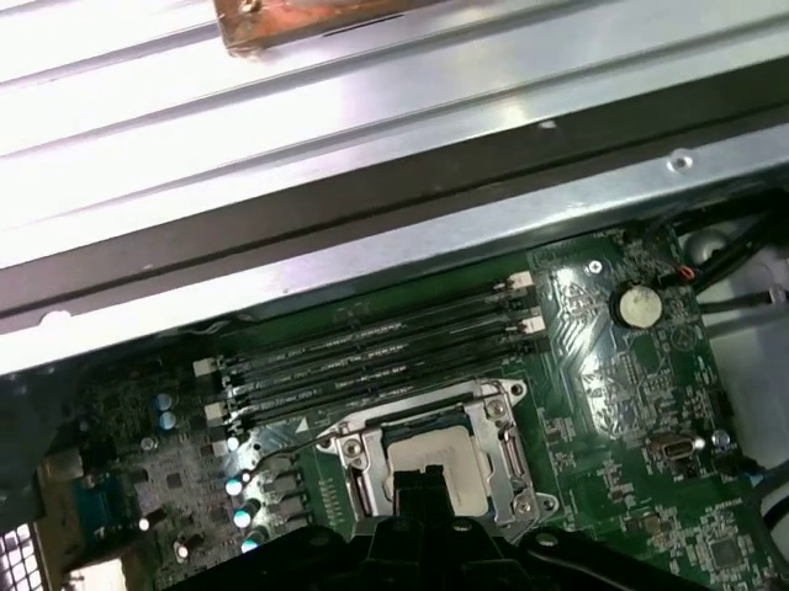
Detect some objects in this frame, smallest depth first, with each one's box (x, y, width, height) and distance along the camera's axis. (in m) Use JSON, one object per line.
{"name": "black cable", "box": [745, 497, 44, 83], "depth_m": 0.221}
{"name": "black cable", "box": [641, 193, 74, 51], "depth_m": 0.228}
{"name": "green motherboard", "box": [80, 229, 692, 362], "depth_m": 0.231}
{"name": "black cable", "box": [692, 214, 95, 79], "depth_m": 0.243}
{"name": "black cable", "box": [699, 292, 74, 22], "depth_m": 0.249}
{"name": "black cable", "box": [672, 188, 117, 48], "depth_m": 0.251}

